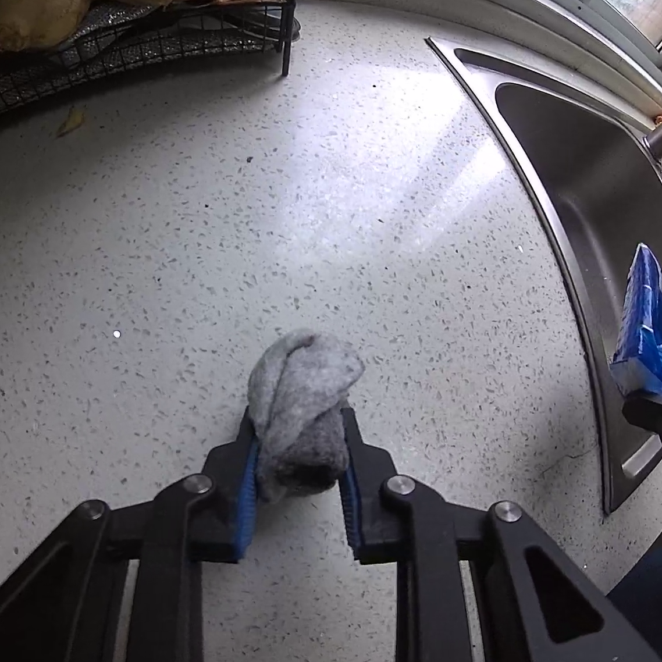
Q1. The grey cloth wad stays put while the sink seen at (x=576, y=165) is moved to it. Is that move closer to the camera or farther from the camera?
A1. Closer

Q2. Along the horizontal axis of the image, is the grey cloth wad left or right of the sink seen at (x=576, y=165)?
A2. Left

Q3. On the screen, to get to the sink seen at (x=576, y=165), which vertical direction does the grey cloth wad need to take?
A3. Up

